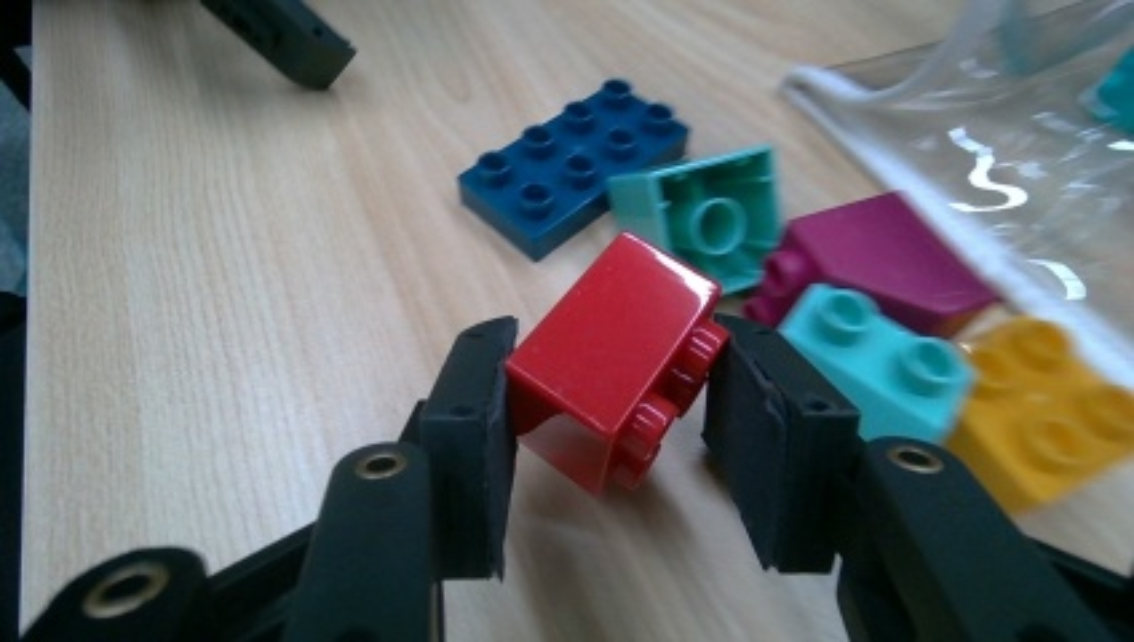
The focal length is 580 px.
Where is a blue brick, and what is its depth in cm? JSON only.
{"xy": [533, 185], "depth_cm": 14.9}
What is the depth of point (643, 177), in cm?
12.9
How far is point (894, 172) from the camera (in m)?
0.169
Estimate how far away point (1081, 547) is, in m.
0.115
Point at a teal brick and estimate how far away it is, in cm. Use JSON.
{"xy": [699, 207], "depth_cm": 13.3}
